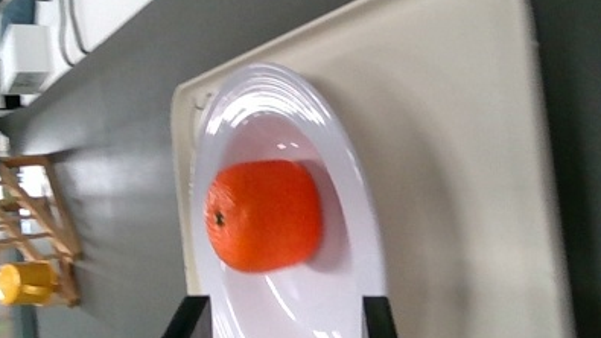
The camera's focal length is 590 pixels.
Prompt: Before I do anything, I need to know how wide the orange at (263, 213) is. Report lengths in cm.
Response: 6.7 cm wide.

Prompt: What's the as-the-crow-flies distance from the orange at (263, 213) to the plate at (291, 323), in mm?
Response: I get 110 mm.

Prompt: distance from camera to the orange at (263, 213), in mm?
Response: 325 mm from the camera.

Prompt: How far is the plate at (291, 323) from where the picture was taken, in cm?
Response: I'd say 39.5 cm.

